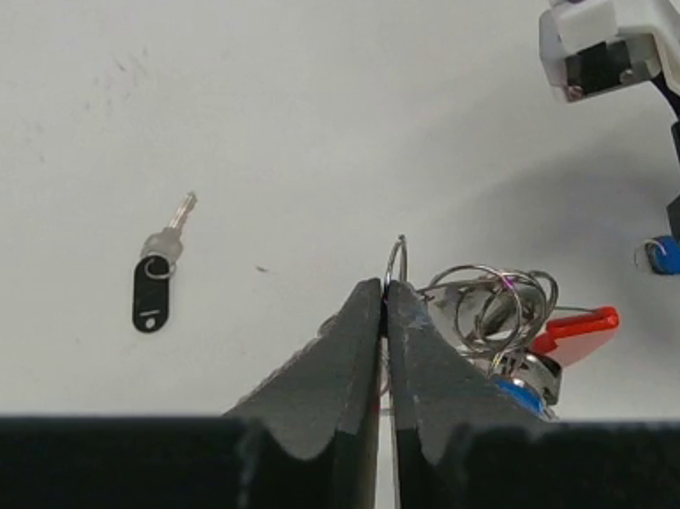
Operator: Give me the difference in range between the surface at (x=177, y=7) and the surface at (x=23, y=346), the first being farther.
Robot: 10 cm
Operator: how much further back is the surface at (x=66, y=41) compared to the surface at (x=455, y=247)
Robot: 13 cm
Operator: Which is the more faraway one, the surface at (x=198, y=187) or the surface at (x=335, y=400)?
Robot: The surface at (x=198, y=187)
